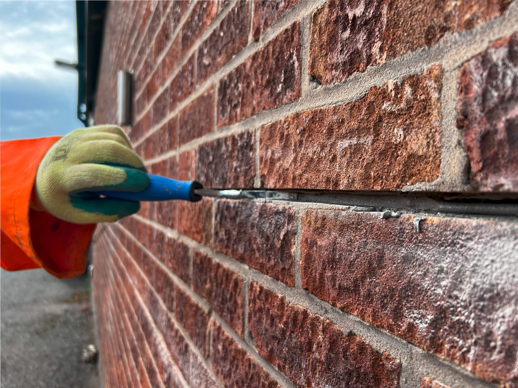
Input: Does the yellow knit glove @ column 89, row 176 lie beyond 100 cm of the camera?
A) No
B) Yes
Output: A)
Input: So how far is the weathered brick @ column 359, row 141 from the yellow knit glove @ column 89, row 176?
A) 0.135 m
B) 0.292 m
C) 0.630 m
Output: B)
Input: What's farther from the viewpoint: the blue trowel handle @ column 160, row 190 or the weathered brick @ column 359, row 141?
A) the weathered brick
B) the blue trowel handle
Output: B)
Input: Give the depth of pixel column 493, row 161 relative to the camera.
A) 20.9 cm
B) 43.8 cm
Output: A)
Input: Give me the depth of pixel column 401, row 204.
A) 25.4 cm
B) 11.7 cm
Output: A)
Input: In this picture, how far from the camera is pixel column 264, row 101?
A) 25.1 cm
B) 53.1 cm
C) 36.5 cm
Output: C)
